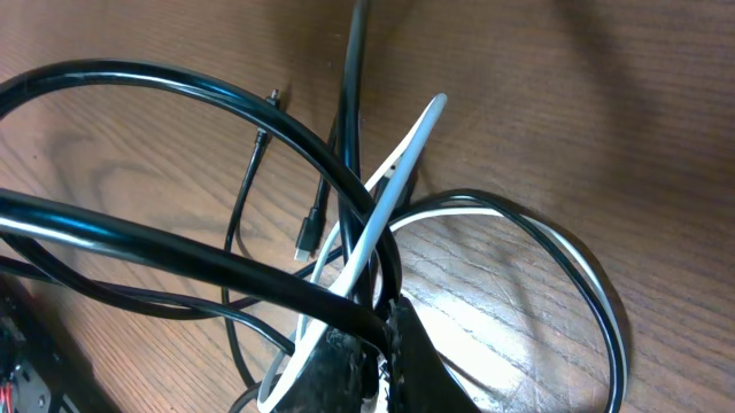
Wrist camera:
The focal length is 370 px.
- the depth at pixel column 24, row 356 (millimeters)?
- Roughly 336 millimeters.
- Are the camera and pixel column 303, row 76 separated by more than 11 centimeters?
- Yes.
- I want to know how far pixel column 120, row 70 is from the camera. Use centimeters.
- Roughly 9.4 centimeters.
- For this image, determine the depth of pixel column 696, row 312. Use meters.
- Roughly 0.134 meters.
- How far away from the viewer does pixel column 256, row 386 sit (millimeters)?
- Roughly 234 millimeters.
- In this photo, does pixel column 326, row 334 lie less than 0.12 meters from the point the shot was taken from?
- Yes.
